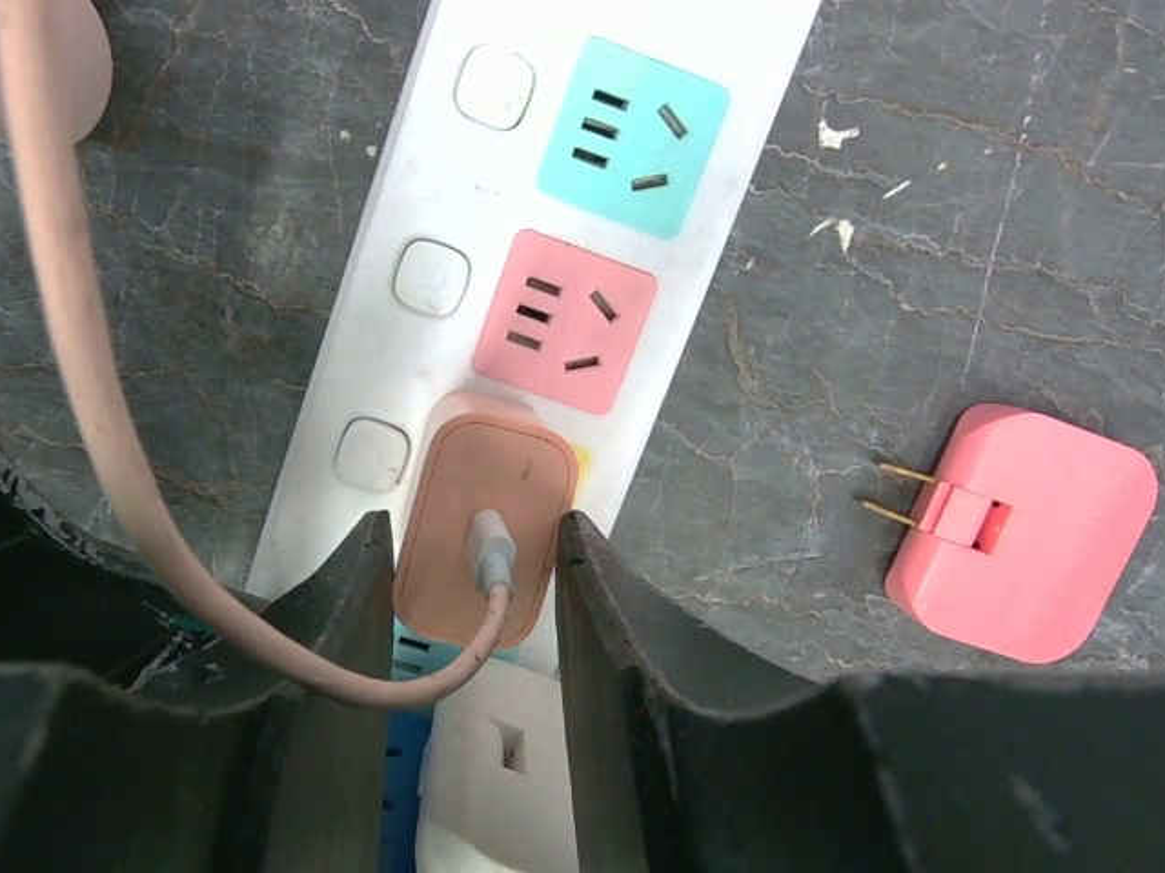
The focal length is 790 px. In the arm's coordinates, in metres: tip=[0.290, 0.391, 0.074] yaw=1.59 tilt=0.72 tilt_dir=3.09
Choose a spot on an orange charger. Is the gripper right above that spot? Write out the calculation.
Orange charger: pixel (1033, 508)
Going straight down, the gripper lands at: (477, 527)
Gap right in the picture: about 0.152 m
Gap up in the picture: about -0.011 m, after correcting for the viewing angle (in raw pixels, the point is above the landing spot)
Picture right, in the arm's axes = (cos(yaw), sin(yaw)) = (cos(1.59), sin(1.59)) = (-0.019, 1.000)
Picture up, in the arm's axes = (-sin(yaw), cos(yaw)) = (-1.000, -0.019)
Move = gap right * picture right + gap up * picture up = 0.152 * (-0.019, 1.000) + (-0.011) * (-1.000, -0.019) = (0.008, 0.152) m
Target = tip + move = (0.290, 0.391) + (0.008, 0.152) = (0.298, 0.543) m
Distance to move = sqrt(0.008^2 + 0.152^2) = 0.152 m
Lined up (within 0.02 m)? 0.152 >= 0.02, so no
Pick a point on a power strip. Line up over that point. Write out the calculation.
Power strip: pixel (588, 108)
Going straight down, the gripper lands at: (477, 527)
Gap right in the picture: about 0.026 m
Gap up in the picture: about 0.084 m
Picture right, in the arm's axes = (cos(yaw), sin(yaw)) = (cos(1.59), sin(1.59)) = (-0.019, 1.000)
Picture up, in the arm's axes = (-sin(yaw), cos(yaw)) = (-1.000, -0.019)
Move = gap right * picture right + gap up * picture up = 0.026 * (-0.019, 1.000) + 0.084 * (-1.000, -0.019) = (-0.084, 0.024) m
Target = tip + move = (0.290, 0.391) + (-0.084, 0.024) = (0.206, 0.415) m
Distance to move = sqrt((-0.084)^2 + 0.024^2) = 0.087 m
Lined up to begin with (within 0.02 m)? 0.087 >= 0.02, so no
